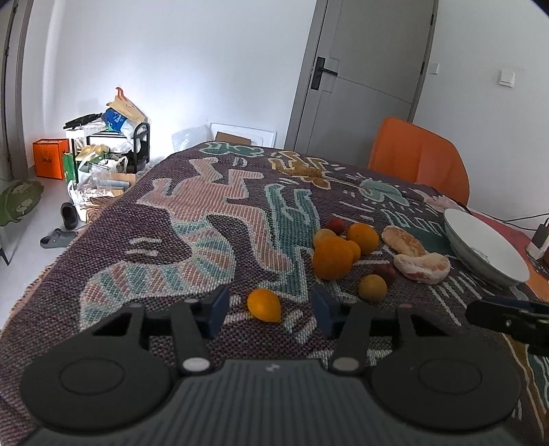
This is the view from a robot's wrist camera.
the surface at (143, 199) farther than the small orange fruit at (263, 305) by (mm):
103
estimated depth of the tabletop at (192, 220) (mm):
265
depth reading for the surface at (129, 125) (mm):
1389
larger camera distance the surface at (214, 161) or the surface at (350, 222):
surface at (214, 161)
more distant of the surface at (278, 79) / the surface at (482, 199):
surface at (278, 79)
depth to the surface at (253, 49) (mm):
1347
